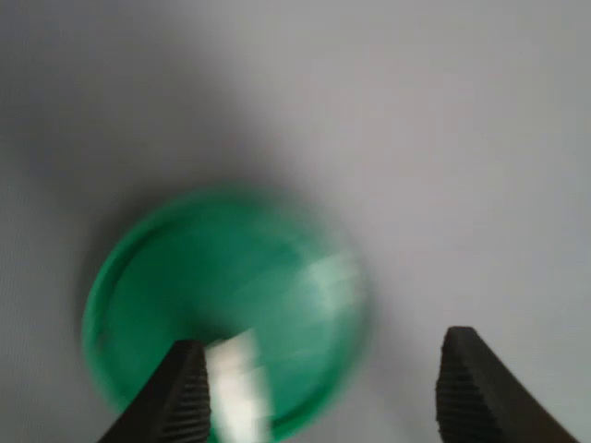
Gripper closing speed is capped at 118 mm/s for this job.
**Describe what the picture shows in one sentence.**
A blurry close-up of a round green object with a raised rim on a plain grey surface, with two dark gripper fingers at the bottom edge.

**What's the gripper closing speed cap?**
118 mm/s

**Give me the range from the camera to the spot at pixel [485, 272].**
7.2 inches

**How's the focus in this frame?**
Very blurry, out of focus

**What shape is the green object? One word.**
Round

**Depth-wise, which is further back, the green lid at pixel [184, 276] or the spot at pixel [388, 424]?**
the spot at pixel [388, 424]

